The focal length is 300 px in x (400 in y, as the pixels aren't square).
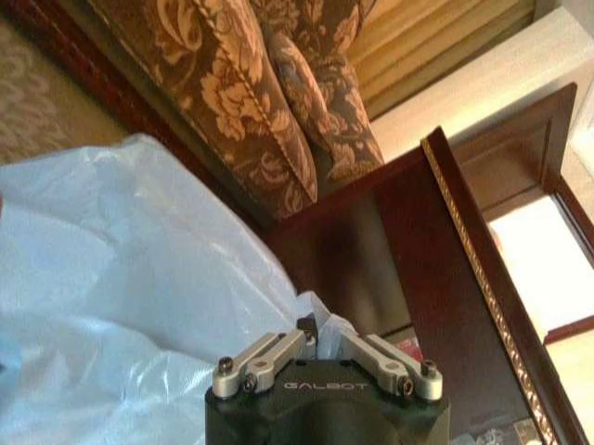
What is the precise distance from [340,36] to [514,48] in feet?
5.344

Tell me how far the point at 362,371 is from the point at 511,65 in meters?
2.768

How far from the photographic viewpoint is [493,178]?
7.966 feet

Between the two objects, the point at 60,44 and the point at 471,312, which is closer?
the point at 471,312

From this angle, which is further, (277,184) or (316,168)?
(316,168)

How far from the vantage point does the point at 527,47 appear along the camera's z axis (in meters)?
2.224

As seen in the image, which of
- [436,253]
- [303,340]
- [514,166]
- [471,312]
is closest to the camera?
[303,340]

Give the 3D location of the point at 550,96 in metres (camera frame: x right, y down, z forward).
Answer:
(1.689, -0.655, 2.028)

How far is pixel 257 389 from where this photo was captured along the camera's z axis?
124mm

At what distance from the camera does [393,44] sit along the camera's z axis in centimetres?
283.7

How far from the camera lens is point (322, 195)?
1287 mm

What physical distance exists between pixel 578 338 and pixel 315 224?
2609 millimetres

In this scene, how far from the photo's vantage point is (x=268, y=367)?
0.130m

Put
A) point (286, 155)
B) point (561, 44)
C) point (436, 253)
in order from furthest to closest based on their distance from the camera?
point (561, 44) → point (286, 155) → point (436, 253)

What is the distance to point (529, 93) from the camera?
2.068 meters

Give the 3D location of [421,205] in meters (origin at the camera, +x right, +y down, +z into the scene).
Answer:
(0.241, -0.031, 0.602)

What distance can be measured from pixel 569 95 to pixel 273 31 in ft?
6.726

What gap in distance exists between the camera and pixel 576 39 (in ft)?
6.746

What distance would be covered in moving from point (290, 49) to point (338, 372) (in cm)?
116.3

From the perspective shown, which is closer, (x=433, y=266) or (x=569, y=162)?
(x=433, y=266)

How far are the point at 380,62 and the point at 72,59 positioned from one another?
275.9 cm

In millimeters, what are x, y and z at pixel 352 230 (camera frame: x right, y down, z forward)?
(108, 7, 640)

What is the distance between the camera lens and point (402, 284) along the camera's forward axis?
1.840 feet
